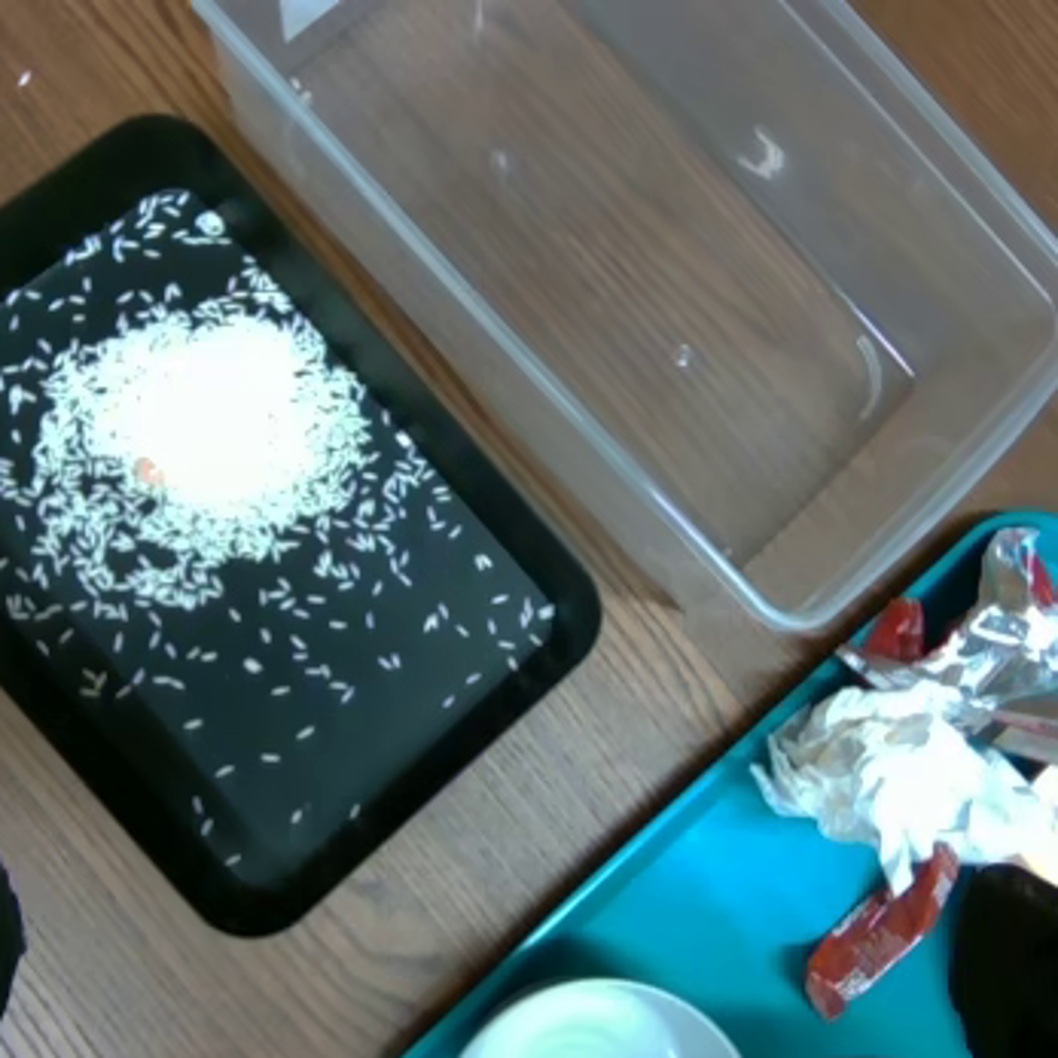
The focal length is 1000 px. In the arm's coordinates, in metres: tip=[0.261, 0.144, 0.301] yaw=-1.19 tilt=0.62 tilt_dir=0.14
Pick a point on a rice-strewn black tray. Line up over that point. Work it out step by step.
Rice-strewn black tray: pixel (263, 705)
Where the gripper would land: (350, 743)
Gap right in the image ≈ -0.034 m
Gap up in the image ≈ 0.015 m
Image right, in the arm's axes = (cos(yaw), sin(yaw)) = (cos(-1.19), sin(-1.19)) = (0.372, -0.928)
Image up, in the arm's axes = (-sin(yaw), cos(yaw)) = (0.928, 0.372)
Move = gap right × image right + gap up × image up = -0.034 × (0.372, -0.928) + 0.015 × (0.928, 0.372) = (0.001, 0.037) m
Target = tip + move = (0.261, 0.144) + (0.001, 0.037) = (0.262, 0.181) m
Distance to move = √(0.001² + 0.037²) = 0.037 m
Lined up before the move (within 0.02 m)? 0.037 ≥ 0.02, so no
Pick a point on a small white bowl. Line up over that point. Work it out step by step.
Small white bowl: pixel (596, 1038)
Where the gripper would land: (350, 743)
Gap right in the image ≈ 0.100 m
Gap up in the image ≈ -0.116 m
Image right, in the arm's axes = (cos(yaw), sin(yaw)) = (cos(-1.19), sin(-1.19)) = (0.372, -0.928)
Image up, in the arm's axes = (-sin(yaw), cos(yaw)) = (0.928, 0.372)
Move = gap right × image right + gap up × image up = 0.100 × (0.372, -0.928) + (-0.116) × (0.928, 0.372) = (-0.070, -0.136) m
Target = tip + move = (0.261, 0.144) + (-0.070, -0.136) = (0.191, 0.008) m
Distance to move = √((-0.070)² + (-0.136)²) = 0.153 m
Lined up before the move (within 0.02 m)? 0.153 ≥ 0.02, so no
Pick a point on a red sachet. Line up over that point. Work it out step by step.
Red sachet: pixel (888, 925)
Where the gripper would land: (350, 743)
Gap right in the image ≈ 0.219 m
Gap up in the image ≈ -0.072 m
Image right, in the arm's axes = (cos(yaw), sin(yaw)) = (cos(-1.19), sin(-1.19)) = (0.372, -0.928)
Image up, in the arm's axes = (-sin(yaw), cos(yaw)) = (0.928, 0.372)
Move = gap right × image right + gap up × image up = 0.219 × (0.372, -0.928) + (-0.072) × (0.928, 0.372) = (0.015, -0.230) m
Target = tip + move = (0.261, 0.144) + (0.015, -0.230) = (0.276, -0.086) m
Distance to move = √(0.015² + (-0.230)²) = 0.230 m
Lined up before the move (within 0.02 m)? 0.230 ≥ 0.02, so no
